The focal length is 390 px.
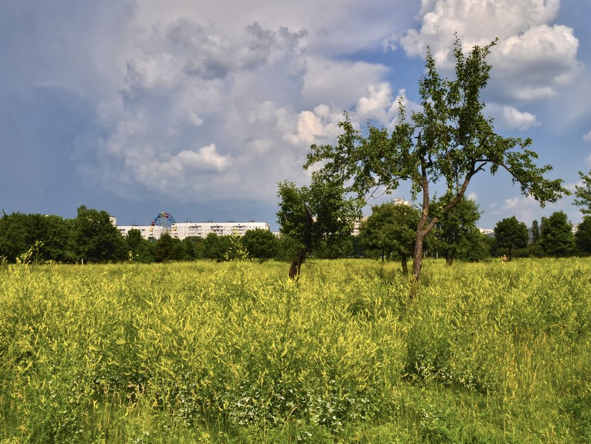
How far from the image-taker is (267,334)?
7.12 metres

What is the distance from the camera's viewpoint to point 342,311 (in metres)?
10.1

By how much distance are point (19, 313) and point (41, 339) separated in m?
1.92

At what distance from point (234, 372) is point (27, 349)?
453 cm

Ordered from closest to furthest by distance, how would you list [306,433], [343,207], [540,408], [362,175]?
1. [306,433]
2. [540,408]
3. [362,175]
4. [343,207]

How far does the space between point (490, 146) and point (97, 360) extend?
15.1 m

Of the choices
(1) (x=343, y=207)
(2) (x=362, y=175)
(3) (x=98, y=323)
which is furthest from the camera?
(1) (x=343, y=207)

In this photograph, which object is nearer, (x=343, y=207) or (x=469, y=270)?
(x=343, y=207)

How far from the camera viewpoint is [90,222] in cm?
6787

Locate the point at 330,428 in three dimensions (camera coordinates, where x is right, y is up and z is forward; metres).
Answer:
(0.52, -3.02, 5.82)

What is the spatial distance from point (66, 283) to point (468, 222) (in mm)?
40659

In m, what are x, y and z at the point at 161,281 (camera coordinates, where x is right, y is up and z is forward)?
(-6.53, -2.88, 18.94)

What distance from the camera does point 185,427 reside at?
5766 millimetres

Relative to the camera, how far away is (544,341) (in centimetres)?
1006

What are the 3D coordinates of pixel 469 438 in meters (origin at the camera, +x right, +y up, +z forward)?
(2.47, -3.06, 5.65)

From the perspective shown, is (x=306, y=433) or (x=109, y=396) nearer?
(x=306, y=433)

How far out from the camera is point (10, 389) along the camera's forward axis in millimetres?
6518

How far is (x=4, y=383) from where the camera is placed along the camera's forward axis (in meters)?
6.61

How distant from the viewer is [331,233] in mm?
23431

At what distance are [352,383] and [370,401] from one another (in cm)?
38

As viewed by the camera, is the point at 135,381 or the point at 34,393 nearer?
the point at 34,393

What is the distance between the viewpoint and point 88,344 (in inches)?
295

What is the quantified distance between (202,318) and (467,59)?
14.7 meters
